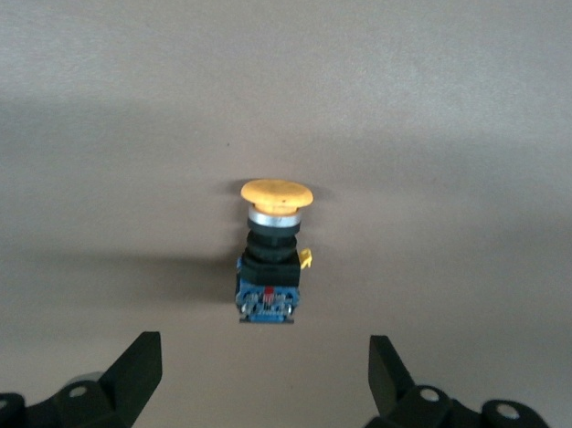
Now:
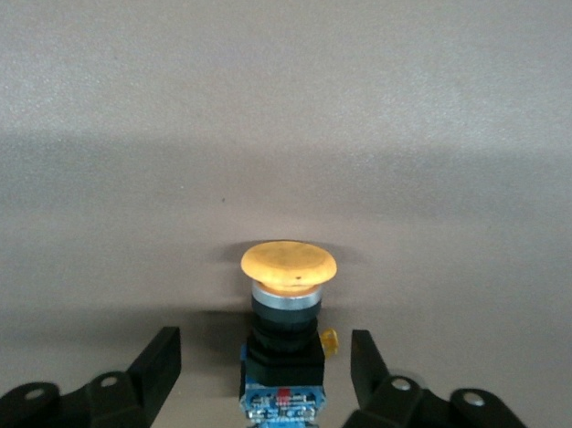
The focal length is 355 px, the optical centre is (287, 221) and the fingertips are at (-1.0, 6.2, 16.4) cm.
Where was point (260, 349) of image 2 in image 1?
[252, 258]
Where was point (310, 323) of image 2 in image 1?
[291, 239]
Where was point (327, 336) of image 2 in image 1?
[304, 254]
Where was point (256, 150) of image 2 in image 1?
[255, 106]
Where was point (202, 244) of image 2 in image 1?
[208, 179]
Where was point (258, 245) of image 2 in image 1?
[254, 181]
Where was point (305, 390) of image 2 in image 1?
[285, 290]
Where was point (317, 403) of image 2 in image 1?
[293, 302]
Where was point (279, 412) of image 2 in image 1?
[264, 306]
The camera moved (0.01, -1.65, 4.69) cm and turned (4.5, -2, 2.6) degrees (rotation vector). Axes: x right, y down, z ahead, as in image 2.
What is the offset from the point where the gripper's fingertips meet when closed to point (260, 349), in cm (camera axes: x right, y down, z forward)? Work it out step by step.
In image 1: (252, 258)
Lens distortion: small
Without the rotation = (252, 258) rotated by (-4.5, 2, -2.6) degrees = (267, 288)
Disparity in y = 288 - 349 = -61 px
Pixels from centre = 288 - 221 = 67 px
Depth = (focal length * move down - pixels from centre * move ahead) / disparity = (355 * (-1.65) - 67 * 4.69) / (-61) = (-585.75 - 314.23) / (-61) = -899.98 / (-61) = 14.8 cm
Right of the camera = (x - centre x) * depth / focal length = (260 - 287) * 14.8 / 355 = -1.1 cm
Down from the camera = (y - centre y) * depth / focal length = (349 - 221) * 14.8 / 355 = 5.3 cm
From the fingertips = (right, down, depth) - fingertips = (-1.1, 5.3, 14.8) - (-1.0, 6.2, 16.4) = (-0.1, -0.9, -1.6) cm
Is that point where the fingertips would close? yes
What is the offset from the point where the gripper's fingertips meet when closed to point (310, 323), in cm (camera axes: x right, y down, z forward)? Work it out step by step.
In image 1: (291, 239)
Lens distortion: small
Without the rotation = (291, 239) rotated by (-4.5, 2, -2.6) degrees = (305, 267)
Disparity in y = 267 - 323 = -56 px
Pixels from centre = 267 - 221 = 46 px
Depth = (focal length * move down - pixels from centre * move ahead) / disparity = (355 * (-1.65) - 46 * 4.69) / (-56) = (-585.75 - 215.74) / (-56) = -801.49 / (-56) = 14.3 cm
Right of the camera = (x - centre x) * depth / focal length = (310 - 287) * 14.3 / 355 = 0.9 cm
Down from the camera = (y - centre y) * depth / focal length = (323 - 221) * 14.3 / 355 = 4.1 cm
From the fingertips = (right, down, depth) - fingertips = (0.9, 4.1, 14.3) - (-1.0, 6.2, 16.4) = (1.9, -2.1, -2.1) cm
Is that point where the fingertips would close? no
